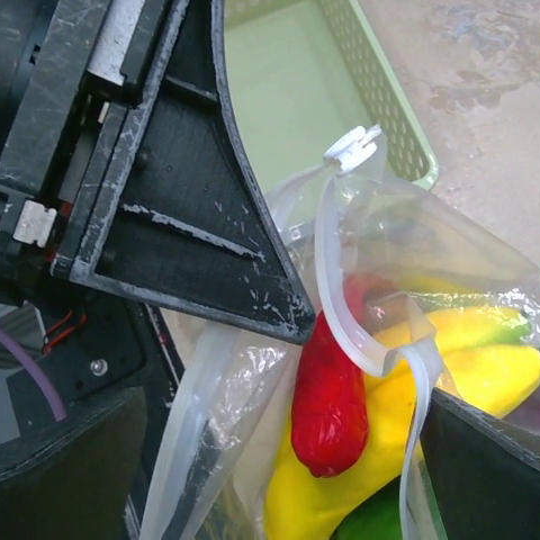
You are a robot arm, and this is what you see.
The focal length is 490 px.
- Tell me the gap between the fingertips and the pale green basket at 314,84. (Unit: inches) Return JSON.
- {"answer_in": 15}
